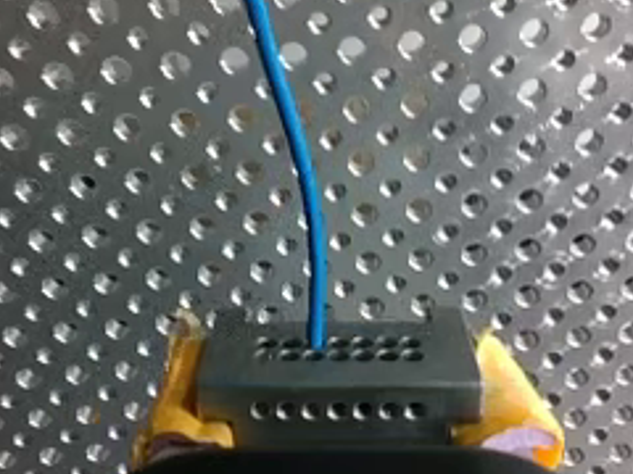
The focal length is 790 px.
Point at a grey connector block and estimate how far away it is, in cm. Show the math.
Position in the image: (378, 391)
Edges: (198, 380), (478, 376)
Apparent size = sqrt((478 - 198)^2 + (380 - 376)^2) = 280 px
True size: about 4.2 cm
Depth = focal length * true size / apparent size = 790 * 4.2 / 280 = 11.8 cm
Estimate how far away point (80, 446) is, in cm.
33.7
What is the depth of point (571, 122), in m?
0.277
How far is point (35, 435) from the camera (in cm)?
33.5
